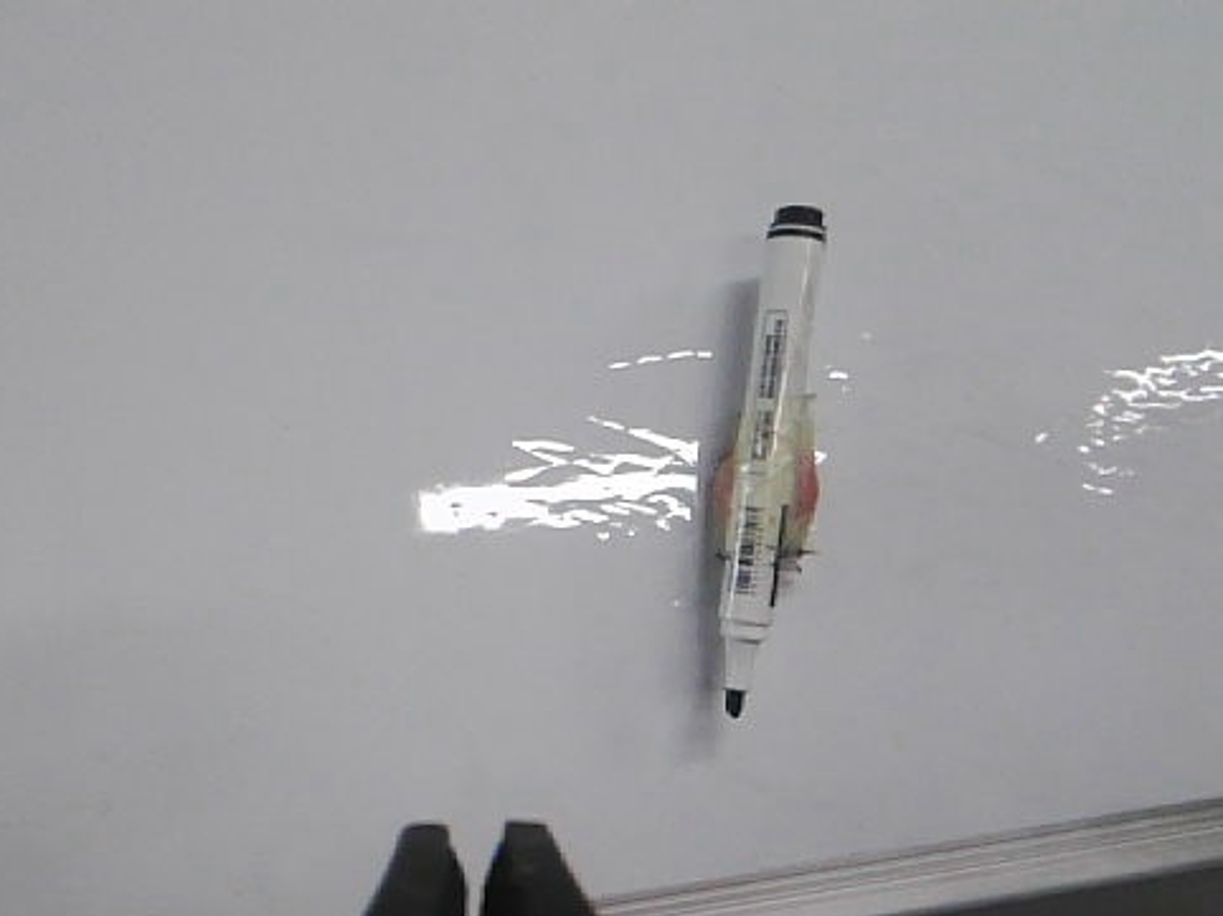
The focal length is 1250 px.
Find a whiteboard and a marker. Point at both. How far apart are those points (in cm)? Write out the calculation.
Whiteboard: pixel (199, 407), depth ≈ 33.9 cm
Marker: pixel (795, 239), depth ≈ 32.8 cm
Gap across the image ≈ 16.4 cm
Depth gap = 33.9 − 32.8 = 1.1 cm
Distance = √(gap across the image² + depth gap²) = √(16.4² + 1.1²) = 16.4 cm
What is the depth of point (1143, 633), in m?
0.367
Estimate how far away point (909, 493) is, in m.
0.361
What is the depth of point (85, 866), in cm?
33.5
